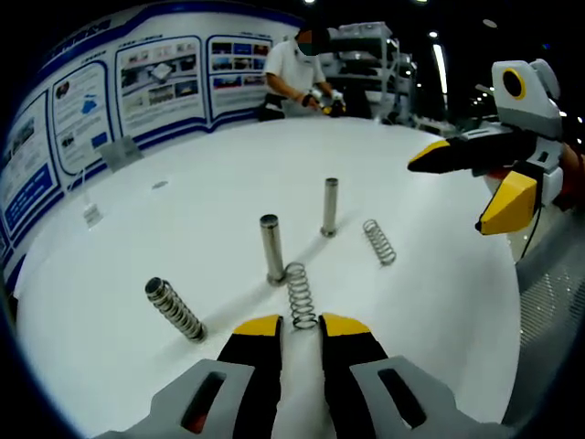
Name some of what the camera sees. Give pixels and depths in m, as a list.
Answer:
- spring (301, 296): 0.137 m

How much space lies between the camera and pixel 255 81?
1.96 metres

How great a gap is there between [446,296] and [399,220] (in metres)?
0.11

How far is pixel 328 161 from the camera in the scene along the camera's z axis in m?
0.39

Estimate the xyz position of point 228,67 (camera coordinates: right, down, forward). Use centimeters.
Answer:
(-78.8, -182.9, 160.5)

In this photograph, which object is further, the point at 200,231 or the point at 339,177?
the point at 339,177

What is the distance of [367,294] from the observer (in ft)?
0.44

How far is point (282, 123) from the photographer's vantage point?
0.99 m

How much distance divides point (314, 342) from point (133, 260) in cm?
21.1

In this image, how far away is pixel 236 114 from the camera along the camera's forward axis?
6.656ft

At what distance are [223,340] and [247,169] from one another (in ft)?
1.04

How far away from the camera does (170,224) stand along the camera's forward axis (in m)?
0.22

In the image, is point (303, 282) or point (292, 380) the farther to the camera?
point (303, 282)

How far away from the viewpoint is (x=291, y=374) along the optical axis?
9.0cm

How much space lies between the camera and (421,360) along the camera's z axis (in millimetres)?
84

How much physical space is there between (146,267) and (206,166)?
304 millimetres

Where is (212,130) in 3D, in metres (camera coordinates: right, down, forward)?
(-0.975, -1.089, 1.911)

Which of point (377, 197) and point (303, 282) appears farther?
point (377, 197)
